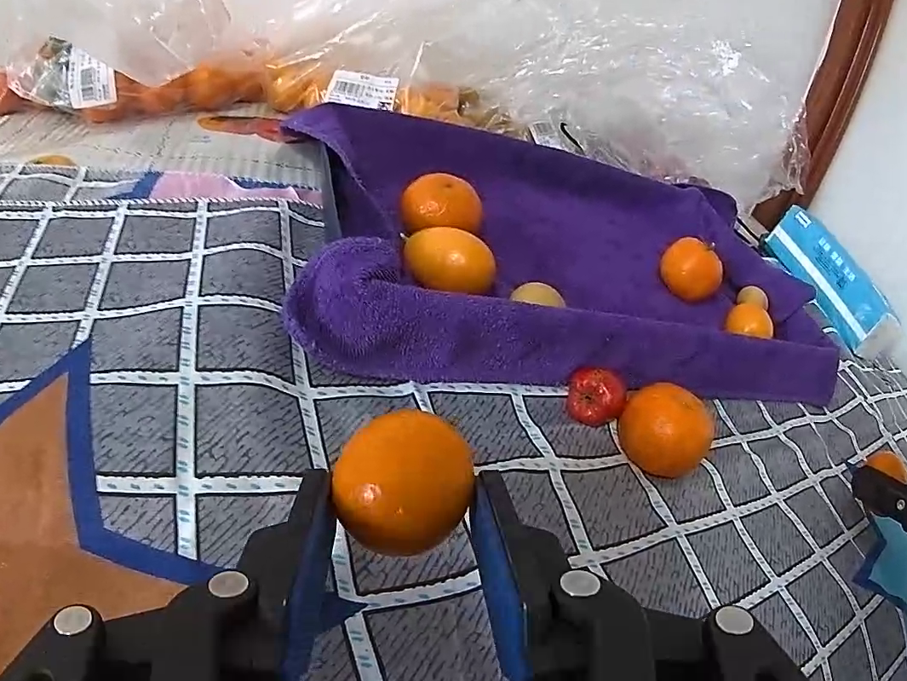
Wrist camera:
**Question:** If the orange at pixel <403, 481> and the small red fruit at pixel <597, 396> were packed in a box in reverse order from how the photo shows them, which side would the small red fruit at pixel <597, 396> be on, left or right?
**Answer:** Left.

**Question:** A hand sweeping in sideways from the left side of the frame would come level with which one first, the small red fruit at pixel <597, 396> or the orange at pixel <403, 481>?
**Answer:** The orange.

